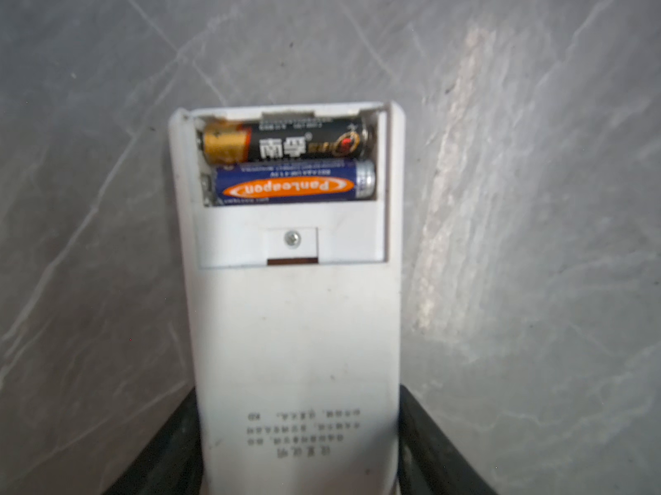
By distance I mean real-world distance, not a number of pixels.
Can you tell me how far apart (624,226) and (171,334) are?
0.150 metres

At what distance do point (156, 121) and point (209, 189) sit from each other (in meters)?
0.034

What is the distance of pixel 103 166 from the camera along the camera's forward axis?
0.081m

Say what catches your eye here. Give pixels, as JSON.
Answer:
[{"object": "white remote control", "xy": [291, 321]}]

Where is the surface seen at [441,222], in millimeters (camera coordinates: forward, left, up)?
(93, -35, 8)

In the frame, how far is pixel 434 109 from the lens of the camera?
87 millimetres

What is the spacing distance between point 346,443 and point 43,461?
11.8 cm

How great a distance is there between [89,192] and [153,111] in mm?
33

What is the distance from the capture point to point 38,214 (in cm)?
8.2

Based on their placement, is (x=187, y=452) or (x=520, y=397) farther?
(x=520, y=397)

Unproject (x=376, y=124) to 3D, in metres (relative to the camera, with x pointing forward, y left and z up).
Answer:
(0.071, -0.011, 0.029)

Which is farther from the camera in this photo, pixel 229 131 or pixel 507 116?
pixel 507 116

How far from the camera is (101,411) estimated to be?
9.4 cm

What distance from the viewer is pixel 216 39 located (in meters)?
0.079

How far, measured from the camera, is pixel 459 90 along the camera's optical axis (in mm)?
86

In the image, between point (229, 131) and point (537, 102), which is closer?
point (229, 131)

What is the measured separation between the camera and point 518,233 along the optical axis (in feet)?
0.312

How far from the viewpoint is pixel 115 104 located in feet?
0.259
